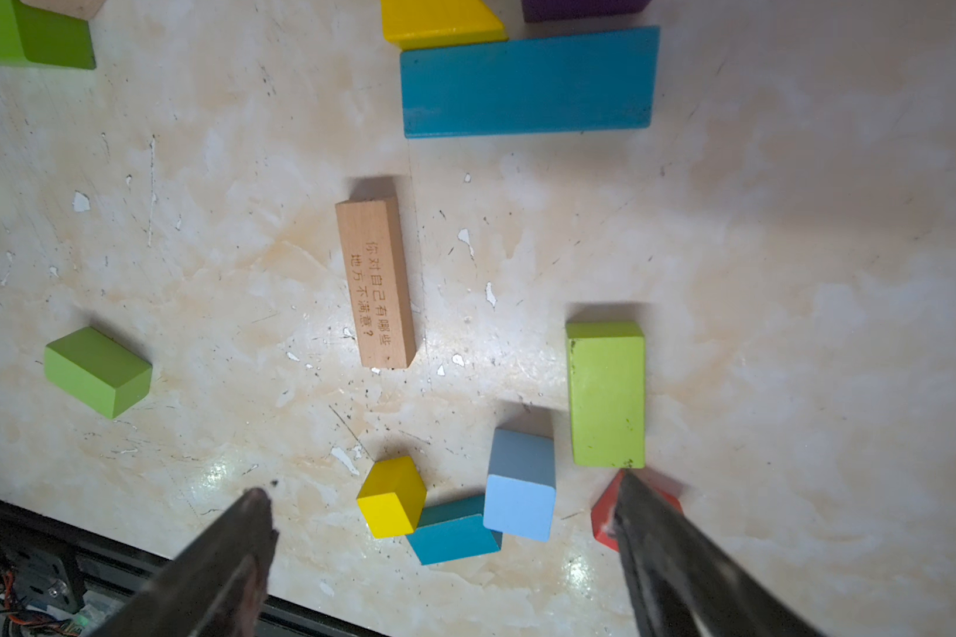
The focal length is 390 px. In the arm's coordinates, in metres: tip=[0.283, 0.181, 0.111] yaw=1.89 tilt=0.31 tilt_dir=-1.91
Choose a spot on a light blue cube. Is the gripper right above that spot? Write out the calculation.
Light blue cube: pixel (523, 457)
Spot straight below the gripper: (500, 339)
Gap right in the picture ≈ 0.014 m
Gap up in the picture ≈ -0.049 m
Picture right, in the arm's axes = (cos(yaw), sin(yaw)) = (cos(1.89), sin(1.89)) = (-0.314, 0.949)
Picture up, in the arm's axes = (-sin(yaw), cos(yaw)) = (-0.949, -0.314)
Move = gap right × picture right + gap up × picture up = 0.014 × (-0.314, 0.949) + (-0.049) × (-0.949, -0.314) = (0.042, 0.029) m
New position = tip + move = (0.283, 0.181) + (0.042, 0.029) = (0.325, 0.210) m
Distance to move = √(0.042² + 0.029²) = 0.051 m
Lined up (within 0.02 m)? 0.051 ≥ 0.02, so no
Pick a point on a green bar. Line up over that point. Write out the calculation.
Green bar: pixel (605, 345)
Spot straight below the gripper: (500, 339)
Gap right in the picture ≈ 0.044 m
Gap up in the picture ≈ 0.009 m
Picture right, in the arm's axes = (cos(yaw), sin(yaw)) = (cos(1.89), sin(1.89)) = (-0.314, 0.949)
Picture up, in the arm's axes = (-sin(yaw), cos(yaw)) = (-0.949, -0.314)
Move = gap right × picture right + gap up × picture up = 0.044 × (-0.314, 0.949) + 0.009 × (-0.949, -0.314) = (-0.022, 0.039) m
New position = tip + move = (0.283, 0.181) + (-0.022, 0.039) = (0.261, 0.220) m
Distance to move = √((-0.022)² + 0.039²) = 0.045 m
Lined up before the move (within 0.02 m)? 0.045 ≥ 0.02, so no
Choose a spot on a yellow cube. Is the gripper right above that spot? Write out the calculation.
Yellow cube: pixel (394, 491)
Spot straight below the gripper: (500, 339)
Gap right in the picture ≈ -0.049 m
Gap up in the picture ≈ -0.074 m
Picture right, in the arm's axes = (cos(yaw), sin(yaw)) = (cos(1.89), sin(1.89)) = (-0.314, 0.949)
Picture up, in the arm's axes = (-sin(yaw), cos(yaw)) = (-0.949, -0.314)
Move = gap right × picture right + gap up × picture up = -0.049 × (-0.314, 0.949) + (-0.074) × (-0.949, -0.314) = (0.086, -0.023) m
New position = tip + move = (0.283, 0.181) + (0.086, -0.023) = (0.369, 0.158) m
Distance to move = √(0.086² + (-0.023)²) = 0.089 m
Lined up (within 0.02 m)? 0.089 ≥ 0.02, so no
